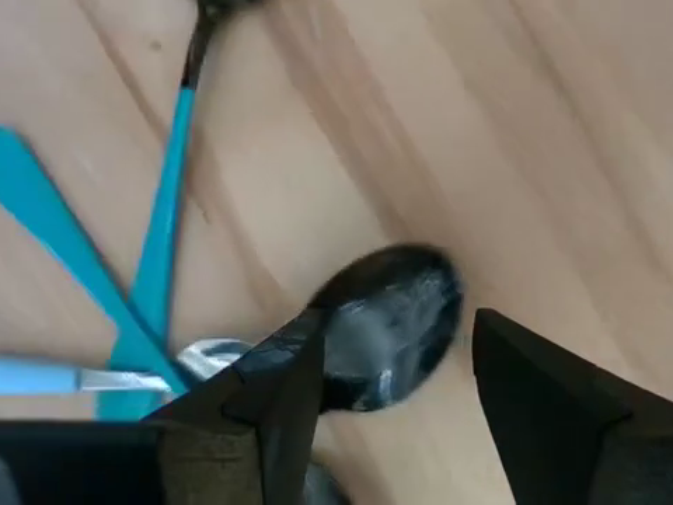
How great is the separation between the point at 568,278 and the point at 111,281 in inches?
5.87

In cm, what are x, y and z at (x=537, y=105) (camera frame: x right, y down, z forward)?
(6.5, -4.7, 14.3)

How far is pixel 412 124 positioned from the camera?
146 millimetres

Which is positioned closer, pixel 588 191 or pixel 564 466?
pixel 564 466

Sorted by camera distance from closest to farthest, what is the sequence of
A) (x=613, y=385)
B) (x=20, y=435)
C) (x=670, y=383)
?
1. (x=20, y=435)
2. (x=613, y=385)
3. (x=670, y=383)

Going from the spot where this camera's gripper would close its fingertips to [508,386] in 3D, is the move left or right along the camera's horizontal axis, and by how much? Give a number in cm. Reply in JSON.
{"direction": "right", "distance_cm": 1.8}

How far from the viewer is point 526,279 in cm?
14.3

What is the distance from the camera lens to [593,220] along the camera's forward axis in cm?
14.2

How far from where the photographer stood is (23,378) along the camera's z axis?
5.95 inches

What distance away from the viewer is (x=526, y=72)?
0.472 ft

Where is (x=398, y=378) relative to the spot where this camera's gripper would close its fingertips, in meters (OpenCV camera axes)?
(0.002, 0.014, 0.013)

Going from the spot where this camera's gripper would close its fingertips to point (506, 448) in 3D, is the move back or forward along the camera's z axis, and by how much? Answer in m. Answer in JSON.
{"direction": "back", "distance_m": 0.023}

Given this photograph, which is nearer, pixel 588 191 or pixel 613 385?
pixel 613 385

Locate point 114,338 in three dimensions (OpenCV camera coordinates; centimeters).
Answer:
(-7.4, 2.9, 15.3)

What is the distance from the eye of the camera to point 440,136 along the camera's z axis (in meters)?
0.146

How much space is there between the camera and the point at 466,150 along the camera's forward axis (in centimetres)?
14.5

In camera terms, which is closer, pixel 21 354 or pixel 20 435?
pixel 20 435

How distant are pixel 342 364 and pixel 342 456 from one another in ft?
0.155

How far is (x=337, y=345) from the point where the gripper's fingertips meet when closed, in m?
0.018

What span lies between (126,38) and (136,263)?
7.5 cm

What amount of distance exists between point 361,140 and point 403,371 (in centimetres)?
7.3

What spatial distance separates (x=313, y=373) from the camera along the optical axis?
0.286 ft

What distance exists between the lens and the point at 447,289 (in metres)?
0.125

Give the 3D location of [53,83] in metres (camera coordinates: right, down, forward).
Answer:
(-0.094, -0.056, 0.155)

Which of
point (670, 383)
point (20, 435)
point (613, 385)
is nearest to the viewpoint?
point (20, 435)

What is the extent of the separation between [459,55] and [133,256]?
12.5cm

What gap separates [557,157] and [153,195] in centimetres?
13.2
